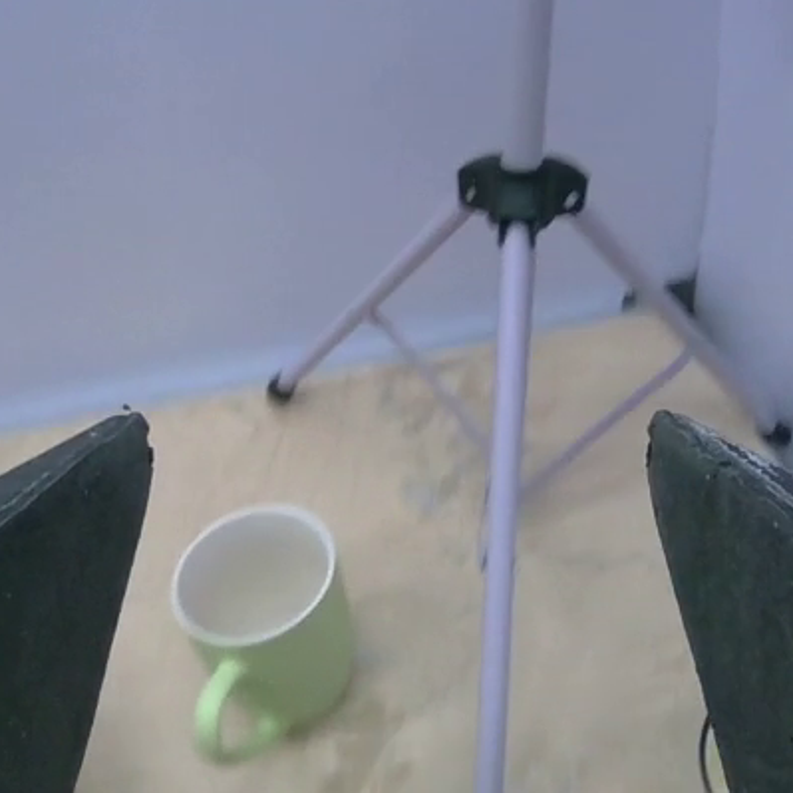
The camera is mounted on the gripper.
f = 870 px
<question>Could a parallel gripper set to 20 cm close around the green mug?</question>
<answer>Yes</answer>
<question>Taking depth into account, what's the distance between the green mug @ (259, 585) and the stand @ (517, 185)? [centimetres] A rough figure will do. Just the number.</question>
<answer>26</answer>
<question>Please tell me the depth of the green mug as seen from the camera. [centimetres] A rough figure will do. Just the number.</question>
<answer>48</answer>
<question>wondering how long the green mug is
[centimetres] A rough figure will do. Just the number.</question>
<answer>12</answer>
